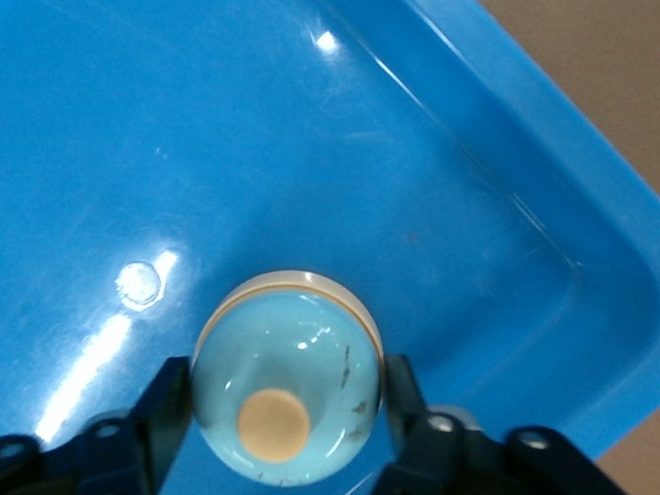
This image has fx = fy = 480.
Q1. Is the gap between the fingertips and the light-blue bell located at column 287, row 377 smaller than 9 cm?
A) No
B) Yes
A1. B

